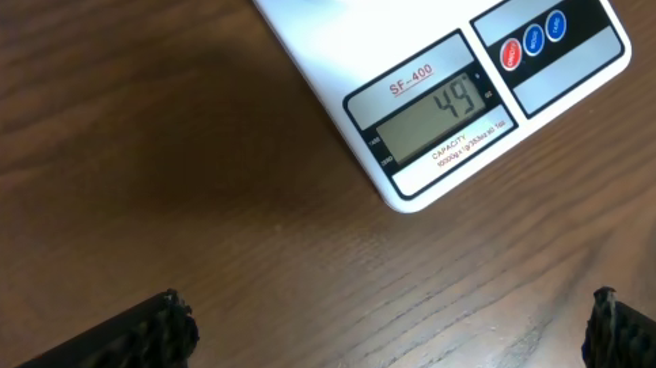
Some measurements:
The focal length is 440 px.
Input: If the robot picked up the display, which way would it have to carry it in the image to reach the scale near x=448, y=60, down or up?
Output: Up
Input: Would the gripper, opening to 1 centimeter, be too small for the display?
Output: Yes
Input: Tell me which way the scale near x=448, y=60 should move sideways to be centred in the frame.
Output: Left
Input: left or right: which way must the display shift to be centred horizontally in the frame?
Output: Left
